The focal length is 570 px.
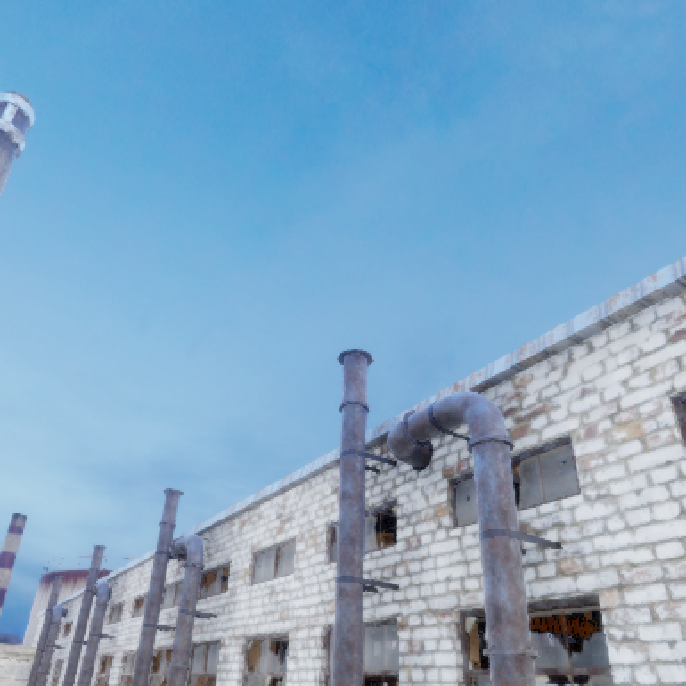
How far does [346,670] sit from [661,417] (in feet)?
23.1

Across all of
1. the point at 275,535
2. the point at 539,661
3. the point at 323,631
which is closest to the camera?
the point at 323,631

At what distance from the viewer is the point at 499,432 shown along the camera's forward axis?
31.1 feet

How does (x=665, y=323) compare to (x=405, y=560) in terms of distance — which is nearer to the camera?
(x=665, y=323)

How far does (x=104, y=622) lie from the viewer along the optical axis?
30.3m

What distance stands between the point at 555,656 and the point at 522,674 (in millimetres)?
24179

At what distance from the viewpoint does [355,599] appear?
1098 centimetres

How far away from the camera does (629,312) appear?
942cm

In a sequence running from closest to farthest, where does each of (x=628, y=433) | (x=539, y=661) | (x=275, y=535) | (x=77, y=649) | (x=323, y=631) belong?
(x=628, y=433), (x=323, y=631), (x=275, y=535), (x=539, y=661), (x=77, y=649)

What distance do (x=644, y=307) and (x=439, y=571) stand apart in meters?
5.90

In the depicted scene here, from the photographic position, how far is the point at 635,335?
930cm

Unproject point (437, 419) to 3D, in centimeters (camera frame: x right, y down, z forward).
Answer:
(172, 148, 1063)

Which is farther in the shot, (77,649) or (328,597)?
(77,649)

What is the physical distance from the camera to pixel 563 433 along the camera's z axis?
9.69 metres

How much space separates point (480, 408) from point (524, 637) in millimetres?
3595

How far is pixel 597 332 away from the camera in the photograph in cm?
987

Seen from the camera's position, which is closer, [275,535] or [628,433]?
[628,433]

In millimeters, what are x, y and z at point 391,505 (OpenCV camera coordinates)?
(1078, 3799, 12917)

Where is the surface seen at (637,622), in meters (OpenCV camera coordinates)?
(3.92, 3.79, 7.58)

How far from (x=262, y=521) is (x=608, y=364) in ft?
39.9

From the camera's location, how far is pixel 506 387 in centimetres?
1115

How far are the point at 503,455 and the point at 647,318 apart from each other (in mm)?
3041

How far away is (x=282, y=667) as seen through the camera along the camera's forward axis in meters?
44.6
